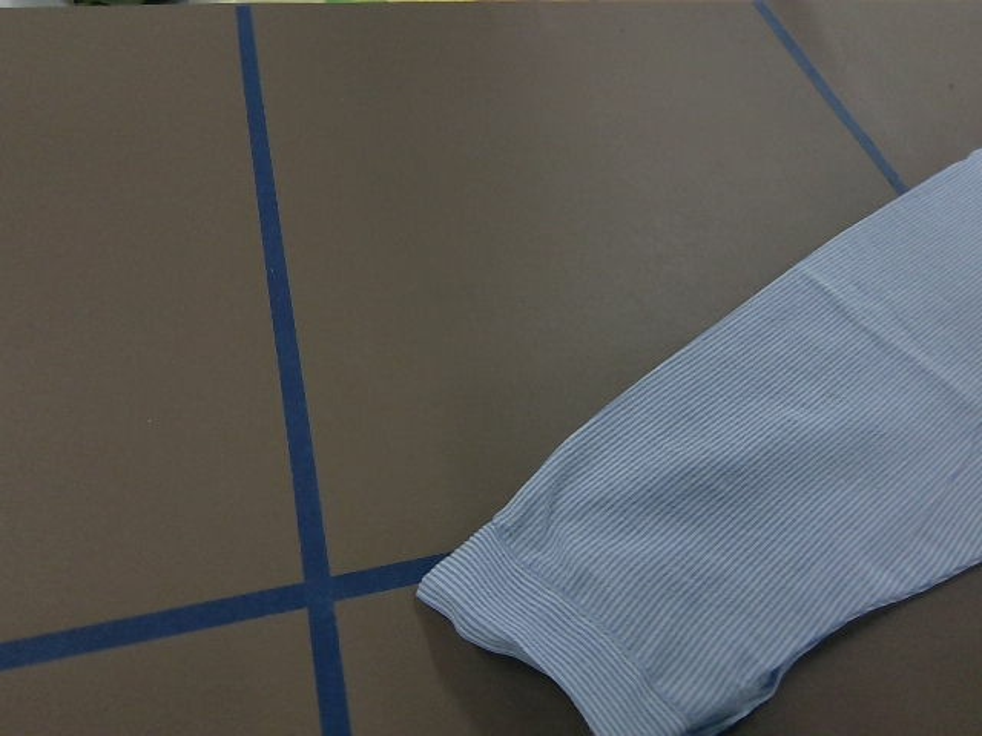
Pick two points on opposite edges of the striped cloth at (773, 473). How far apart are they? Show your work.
Actual span ≈ 14.3 cm
Endpoints: (682, 349), (872, 607)
Span in pixels = sqrt((872 - 682)^2 + (607 - 349)^2) = 320 px
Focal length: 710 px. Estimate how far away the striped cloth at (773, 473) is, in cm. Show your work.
Distance from the camera = focal length * actual span / span in pixels = 710 * 14.3 / 320 = 31.7 cm
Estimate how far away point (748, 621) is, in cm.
28.9
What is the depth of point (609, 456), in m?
0.325
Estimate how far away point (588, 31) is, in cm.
51.7
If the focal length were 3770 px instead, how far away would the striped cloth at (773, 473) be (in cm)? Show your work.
Distance from the camera = focal length * actual span / span in pixels = 3770 * 14.3 / 320 = 168.5 cm
